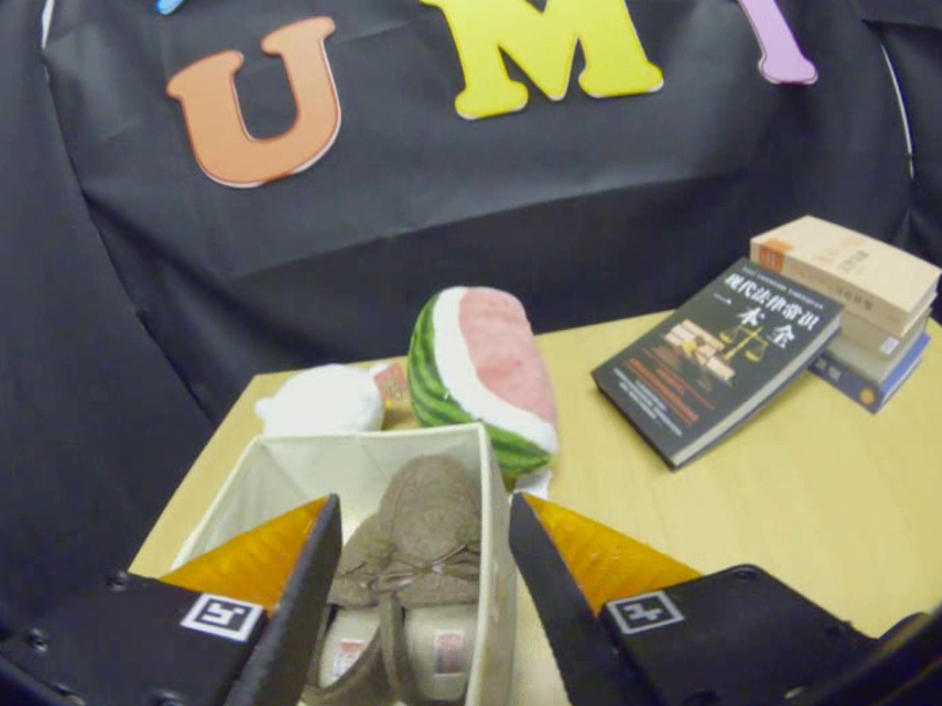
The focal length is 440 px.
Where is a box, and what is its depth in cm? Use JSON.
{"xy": [294, 468], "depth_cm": 33.3}
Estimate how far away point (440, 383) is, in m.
0.401
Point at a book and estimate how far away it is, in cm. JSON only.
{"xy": [703, 369], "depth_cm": 39.5}
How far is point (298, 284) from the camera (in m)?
0.725
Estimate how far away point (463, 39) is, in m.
0.546
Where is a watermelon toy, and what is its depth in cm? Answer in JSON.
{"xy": [474, 363], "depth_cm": 40.9}
